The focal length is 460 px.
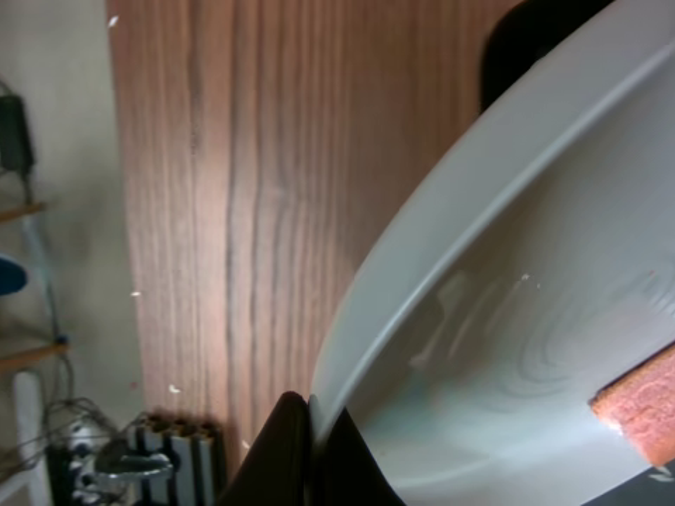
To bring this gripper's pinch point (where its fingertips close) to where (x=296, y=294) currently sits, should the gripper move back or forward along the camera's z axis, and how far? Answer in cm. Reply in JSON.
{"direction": "forward", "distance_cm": 17.0}

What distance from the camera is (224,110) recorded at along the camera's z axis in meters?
0.257

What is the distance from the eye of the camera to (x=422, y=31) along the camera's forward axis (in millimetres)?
227

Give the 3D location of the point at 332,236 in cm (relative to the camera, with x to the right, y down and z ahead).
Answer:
(-0.3, -0.9, 25.4)

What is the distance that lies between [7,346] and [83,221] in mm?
568

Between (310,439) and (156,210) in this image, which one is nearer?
(310,439)

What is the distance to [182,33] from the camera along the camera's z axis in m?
0.255

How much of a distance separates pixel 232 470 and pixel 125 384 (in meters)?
1.285

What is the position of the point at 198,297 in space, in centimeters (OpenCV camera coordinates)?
(-8.6, 2.7, 28.0)

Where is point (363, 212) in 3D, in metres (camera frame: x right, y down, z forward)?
(0.013, -0.022, 0.248)

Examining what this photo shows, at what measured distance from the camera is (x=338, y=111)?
0.795ft

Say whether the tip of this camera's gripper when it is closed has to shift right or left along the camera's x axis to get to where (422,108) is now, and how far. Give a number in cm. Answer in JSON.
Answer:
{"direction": "right", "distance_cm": 4.9}

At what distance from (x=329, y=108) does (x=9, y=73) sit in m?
1.537

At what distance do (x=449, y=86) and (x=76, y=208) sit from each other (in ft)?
4.593

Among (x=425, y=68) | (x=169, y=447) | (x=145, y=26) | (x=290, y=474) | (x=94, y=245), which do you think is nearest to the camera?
(x=290, y=474)

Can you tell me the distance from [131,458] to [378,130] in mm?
249

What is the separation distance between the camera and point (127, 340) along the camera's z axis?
1369mm

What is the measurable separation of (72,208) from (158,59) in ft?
4.234

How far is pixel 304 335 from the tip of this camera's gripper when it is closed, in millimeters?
173

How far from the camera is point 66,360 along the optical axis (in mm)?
1439

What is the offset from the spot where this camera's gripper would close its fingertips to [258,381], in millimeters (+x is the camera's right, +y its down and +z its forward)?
(-43, 46, 185)

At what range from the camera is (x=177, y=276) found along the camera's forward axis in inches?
11.05

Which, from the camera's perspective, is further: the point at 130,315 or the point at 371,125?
the point at 130,315

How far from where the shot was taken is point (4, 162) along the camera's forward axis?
4.446ft

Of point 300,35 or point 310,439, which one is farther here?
point 300,35

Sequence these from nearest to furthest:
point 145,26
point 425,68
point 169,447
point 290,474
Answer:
point 290,474 → point 425,68 → point 145,26 → point 169,447

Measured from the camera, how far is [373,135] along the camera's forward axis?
0.788ft
